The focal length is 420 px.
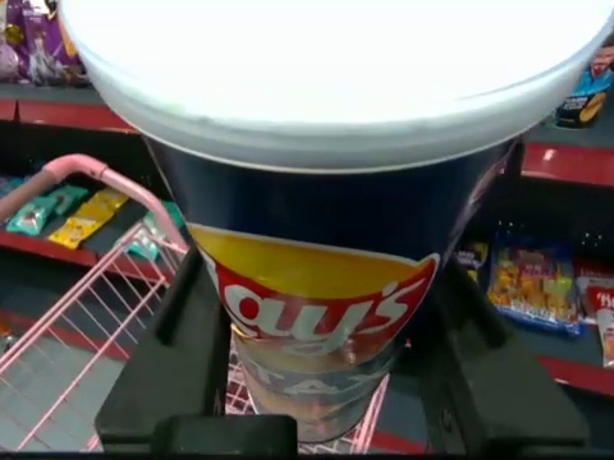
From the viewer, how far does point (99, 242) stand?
40.00 inches

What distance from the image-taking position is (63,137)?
45.42 inches

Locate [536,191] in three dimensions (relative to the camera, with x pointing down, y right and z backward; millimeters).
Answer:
(-78, 467, -870)

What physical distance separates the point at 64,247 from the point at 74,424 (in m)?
0.549

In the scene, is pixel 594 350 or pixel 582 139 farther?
pixel 594 350

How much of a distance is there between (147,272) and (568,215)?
91.7cm

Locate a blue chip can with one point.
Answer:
(321,256)

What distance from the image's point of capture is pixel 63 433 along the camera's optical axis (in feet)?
3.703

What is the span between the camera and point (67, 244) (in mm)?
1009

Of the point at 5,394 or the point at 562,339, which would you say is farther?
the point at 5,394

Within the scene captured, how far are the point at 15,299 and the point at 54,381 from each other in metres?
0.328

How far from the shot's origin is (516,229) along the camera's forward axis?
0.936 m

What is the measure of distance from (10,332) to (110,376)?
378 millimetres

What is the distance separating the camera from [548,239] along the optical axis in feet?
3.029

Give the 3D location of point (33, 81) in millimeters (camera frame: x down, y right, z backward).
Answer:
(-303, -554, -819)

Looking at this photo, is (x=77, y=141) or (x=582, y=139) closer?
(x=582, y=139)

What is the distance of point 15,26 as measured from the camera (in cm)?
79.7

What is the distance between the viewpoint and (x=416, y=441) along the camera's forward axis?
3.335 ft
